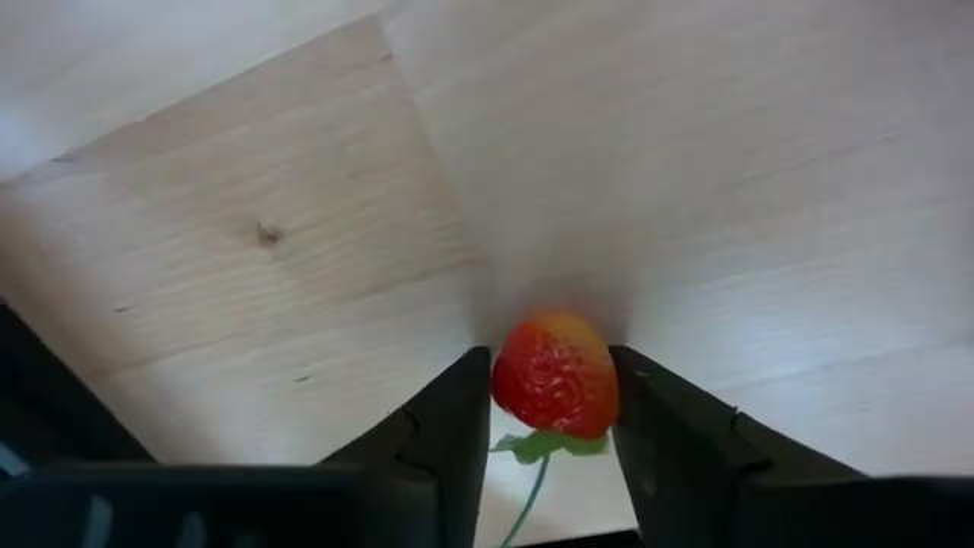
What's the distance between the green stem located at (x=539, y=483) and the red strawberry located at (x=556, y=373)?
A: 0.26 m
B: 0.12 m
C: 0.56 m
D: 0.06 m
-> D
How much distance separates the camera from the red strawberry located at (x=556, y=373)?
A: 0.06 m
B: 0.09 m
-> B
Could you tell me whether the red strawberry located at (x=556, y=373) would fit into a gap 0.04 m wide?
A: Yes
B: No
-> A
